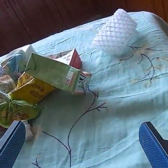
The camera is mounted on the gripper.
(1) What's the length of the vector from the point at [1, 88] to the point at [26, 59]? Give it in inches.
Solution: 4.5 inches
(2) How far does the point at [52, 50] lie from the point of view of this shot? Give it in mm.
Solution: 392 millimeters
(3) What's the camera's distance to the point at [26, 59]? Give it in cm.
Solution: 36.9 centimeters
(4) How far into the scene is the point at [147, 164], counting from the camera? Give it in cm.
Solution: 13.4 centimeters
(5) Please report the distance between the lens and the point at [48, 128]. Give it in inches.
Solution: 8.8 inches
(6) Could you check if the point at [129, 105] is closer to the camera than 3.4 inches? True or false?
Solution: false
